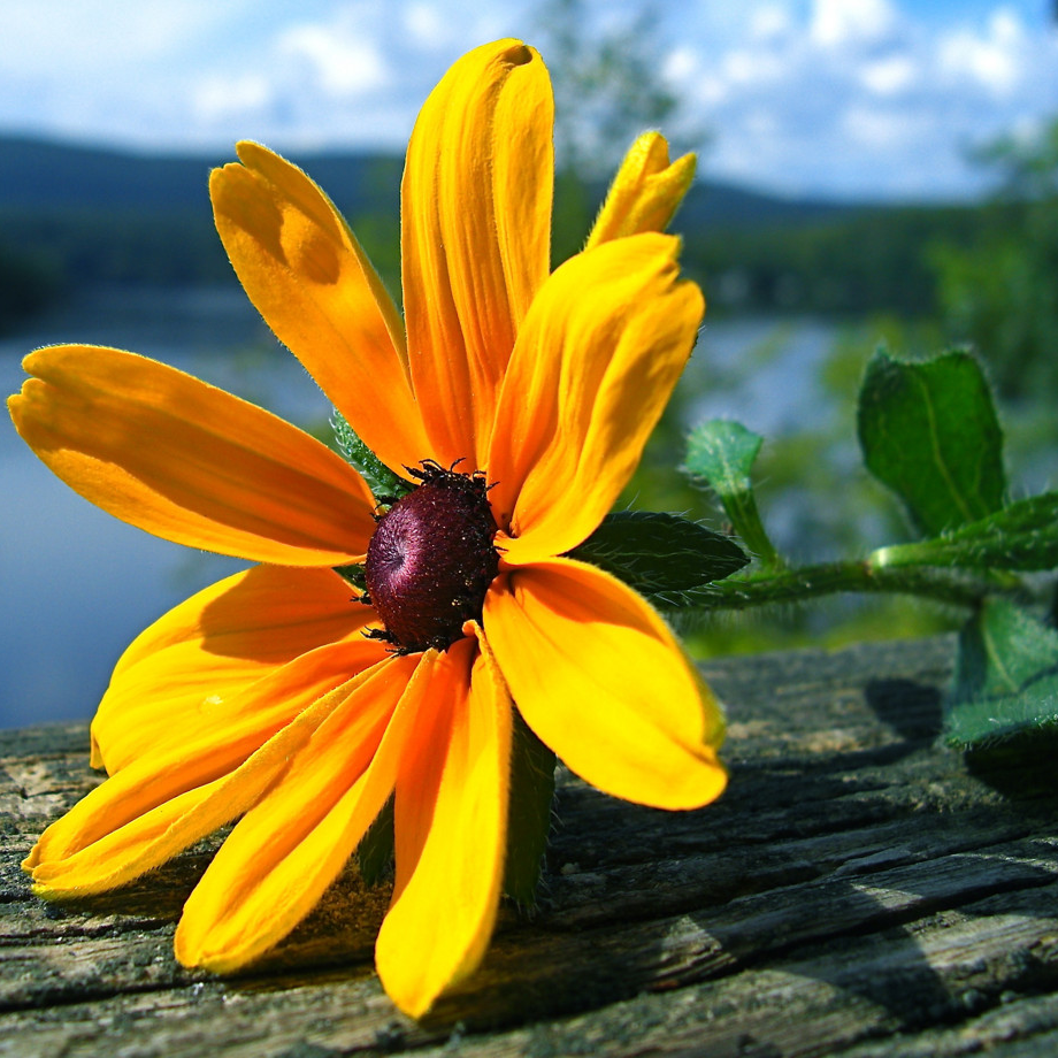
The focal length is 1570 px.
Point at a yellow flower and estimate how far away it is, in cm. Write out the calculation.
Pixel: (429, 557)
Edge pixels: (245, 961), (533, 55)
Size in the image = sqrt((533 - 245)^2 + (961 - 55)^2) = 951 px
True size ≈ 7.6 cm
Depth = focal length * true size / size in the image = 1570 * 7.6 / 951 = 12.5 cm
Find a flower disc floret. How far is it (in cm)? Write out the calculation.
Pixel: (432, 559)
Edge pixels: (407, 652), (457, 473)
Size in the image = sqrt((457 - 407)^2 + (652 - 473)^2) = 186 px
True size ≈ 1.5 cm
Depth = focal length * true size / size in the image = 1570 * 1.5 / 186 = 12.7 cm
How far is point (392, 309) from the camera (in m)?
0.133
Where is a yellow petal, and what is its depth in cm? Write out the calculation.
Pixel: (474, 234)
Edge pixels: (447, 460), (497, 43)
Size in the image = sqrt((497 - 447)^2 + (460 - 43)^2) = 420 px
True size ≈ 3.5 cm
Depth = focal length * true size / size in the image = 1570 * 3.5 / 420 = 13.1 cm
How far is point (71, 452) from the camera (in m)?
0.131
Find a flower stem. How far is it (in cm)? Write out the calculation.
Pixel: (849, 583)
Edge pixels: (684, 595), (1020, 583)
Size in the image = sqrt((1020 - 684)^2 + (595 - 583)^2) = 336 px
True size ≈ 3.3 cm
Depth = focal length * true size / size in the image = 1570 * 3.3 / 336 = 15.4 cm
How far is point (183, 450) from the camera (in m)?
0.132
